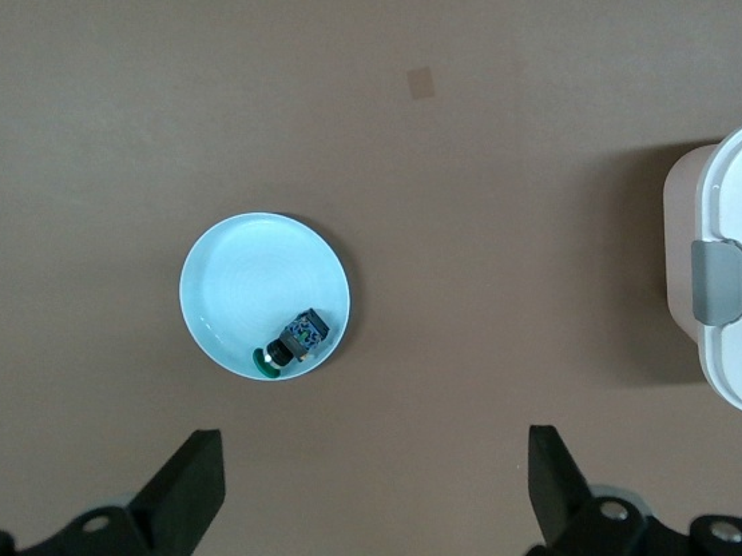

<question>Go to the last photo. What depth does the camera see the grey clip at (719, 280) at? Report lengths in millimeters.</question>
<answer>The depth of the grey clip at (719, 280) is 375 mm.</answer>
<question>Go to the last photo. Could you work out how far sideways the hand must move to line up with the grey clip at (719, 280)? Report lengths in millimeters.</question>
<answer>The left-right offset of the grey clip at (719, 280) with respect to the end effector is 235 mm right.</answer>
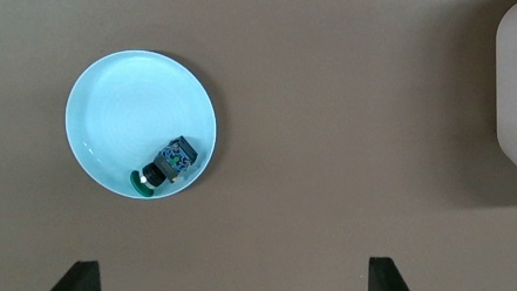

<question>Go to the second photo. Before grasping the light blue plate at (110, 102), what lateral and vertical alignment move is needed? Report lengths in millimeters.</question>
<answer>Aiming the tool tip at the light blue plate at (110, 102) without moving forward requires 183 mm left and 18 mm up.</answer>
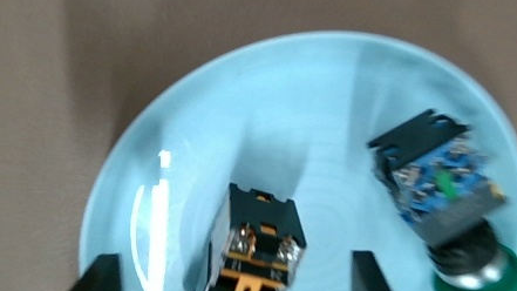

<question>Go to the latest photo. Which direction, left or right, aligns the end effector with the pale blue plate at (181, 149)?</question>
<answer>Compared with the jaws, the pale blue plate at (181, 149) is off to the left.</answer>
